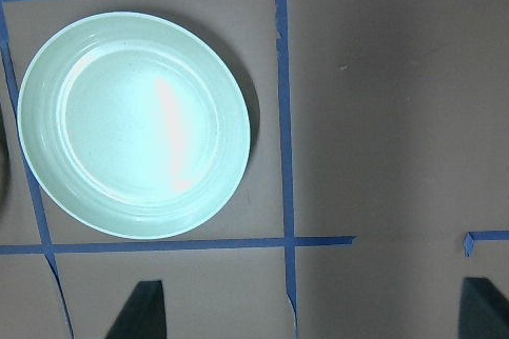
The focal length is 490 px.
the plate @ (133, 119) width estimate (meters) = 0.196
